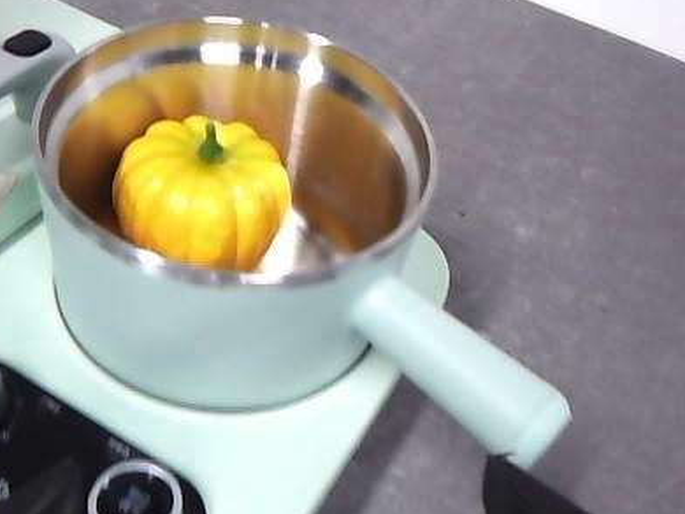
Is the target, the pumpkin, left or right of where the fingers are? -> Left.
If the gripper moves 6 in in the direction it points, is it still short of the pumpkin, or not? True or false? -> True.
